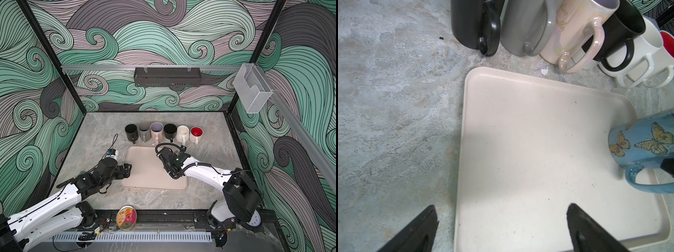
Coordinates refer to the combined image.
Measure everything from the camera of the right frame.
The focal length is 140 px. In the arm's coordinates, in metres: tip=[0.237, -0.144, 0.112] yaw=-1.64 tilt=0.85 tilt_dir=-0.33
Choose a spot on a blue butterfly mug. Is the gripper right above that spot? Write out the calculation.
Blue butterfly mug: pixel (651, 139)
Where the gripper would land: (479, 195)
Offset right in the picture ≈ 0.249 m
Offset up in the picture ≈ 0.072 m
Picture right, in the arm's axes = (cos(yaw), sin(yaw)) = (cos(-1.64), sin(-1.64)) = (-0.069, -0.998)
Picture up, in the arm's axes = (-sin(yaw), cos(yaw)) = (0.998, -0.069)
Move = offset right × picture right + offset up × picture up = 0.249 × (-0.069, -0.998) + 0.072 × (0.998, -0.069) = (0.055, -0.253) m
Goal = tip + move = (0.237, -0.144) + (0.055, -0.253) = (0.292, -0.397) m
Distance to move = √(0.055² + (-0.253)²) = 0.259 m
Lined up (within 0.02 m)? 0.259 ≥ 0.02, so no
